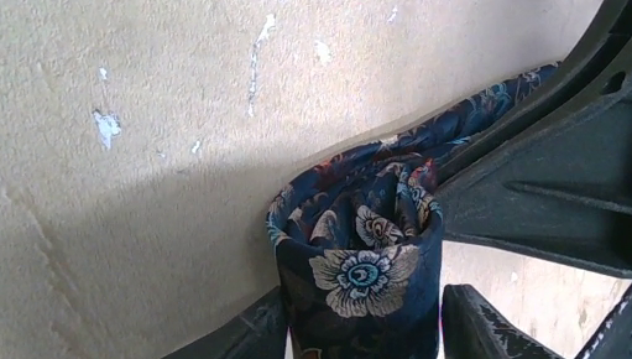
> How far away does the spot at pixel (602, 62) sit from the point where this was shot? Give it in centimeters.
17
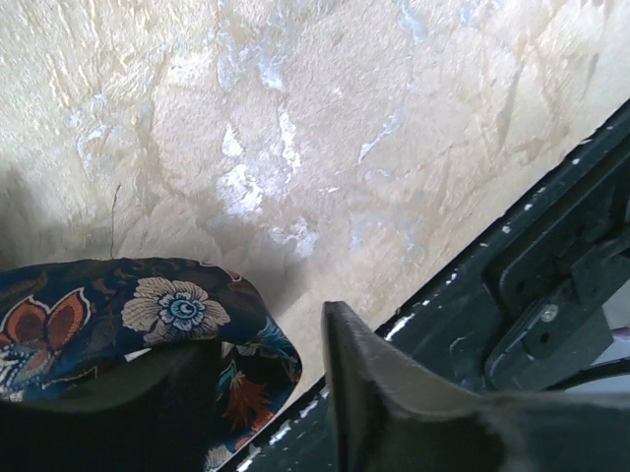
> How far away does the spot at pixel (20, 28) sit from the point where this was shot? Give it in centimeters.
11
